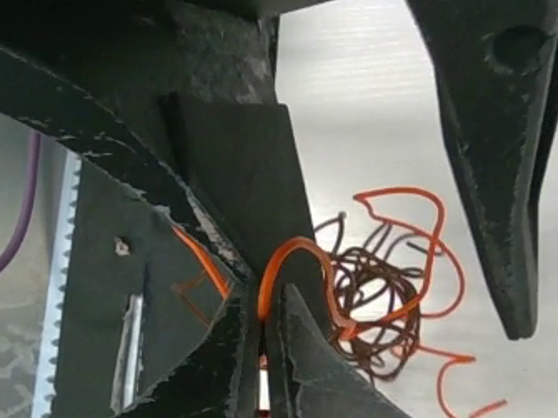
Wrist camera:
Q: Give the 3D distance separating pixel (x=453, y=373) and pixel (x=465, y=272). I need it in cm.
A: 5.3 cm
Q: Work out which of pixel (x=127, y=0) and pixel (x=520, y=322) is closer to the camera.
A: pixel (x=127, y=0)
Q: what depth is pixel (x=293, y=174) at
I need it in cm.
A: 17.0 cm
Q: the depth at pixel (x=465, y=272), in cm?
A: 37.8 cm
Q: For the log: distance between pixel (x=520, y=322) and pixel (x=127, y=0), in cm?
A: 9.8 cm
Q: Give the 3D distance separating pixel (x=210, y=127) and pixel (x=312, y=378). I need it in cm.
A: 6.2 cm
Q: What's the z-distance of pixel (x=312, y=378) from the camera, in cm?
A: 9.2 cm
